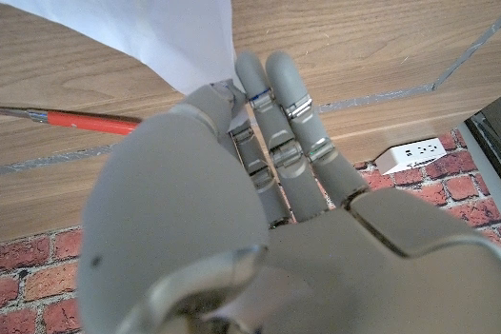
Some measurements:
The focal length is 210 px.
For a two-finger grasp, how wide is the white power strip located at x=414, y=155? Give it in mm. Best guess: 61 millimetres.
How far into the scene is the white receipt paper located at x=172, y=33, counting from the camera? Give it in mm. That's 166 millimetres.
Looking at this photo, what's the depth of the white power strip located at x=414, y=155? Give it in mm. Estimated at 538 millimetres.
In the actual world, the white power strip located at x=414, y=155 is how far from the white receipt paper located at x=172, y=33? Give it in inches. 23.6 inches
